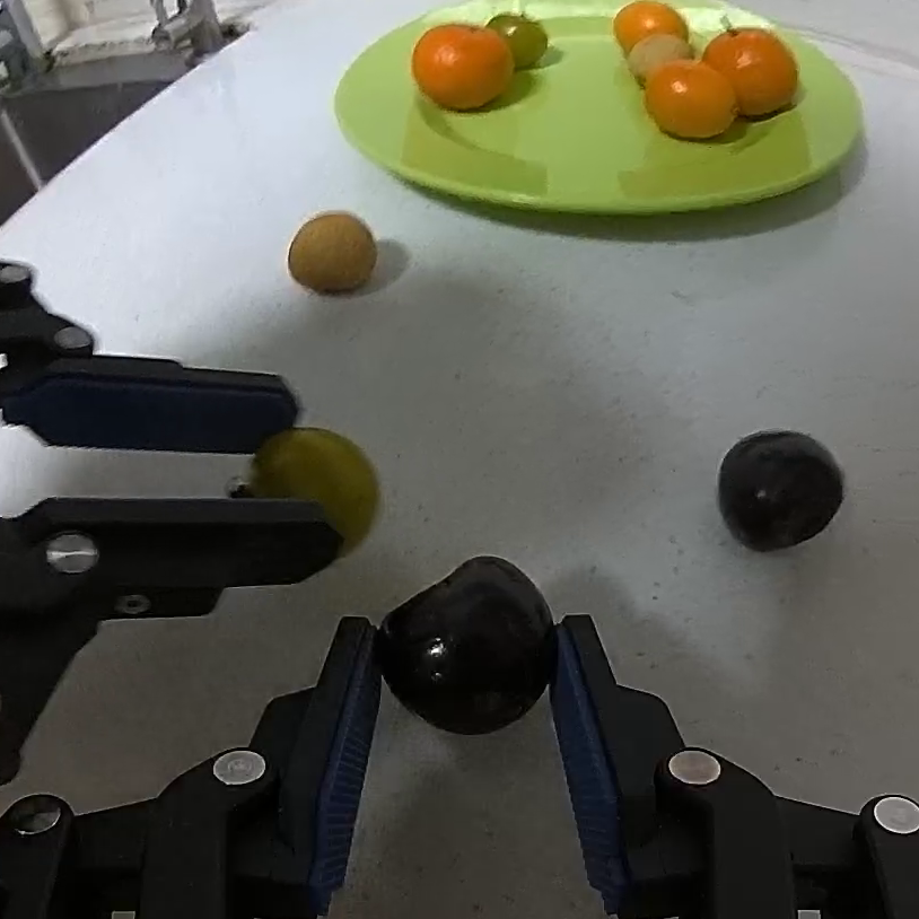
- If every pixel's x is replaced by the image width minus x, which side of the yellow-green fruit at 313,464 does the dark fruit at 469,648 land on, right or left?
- Left
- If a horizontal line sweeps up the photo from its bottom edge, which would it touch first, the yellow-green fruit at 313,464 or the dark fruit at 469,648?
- The dark fruit
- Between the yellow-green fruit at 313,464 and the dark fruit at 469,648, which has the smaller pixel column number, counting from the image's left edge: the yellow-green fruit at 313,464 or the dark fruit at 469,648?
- The yellow-green fruit
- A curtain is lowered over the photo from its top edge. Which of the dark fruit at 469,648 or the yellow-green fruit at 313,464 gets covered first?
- The yellow-green fruit
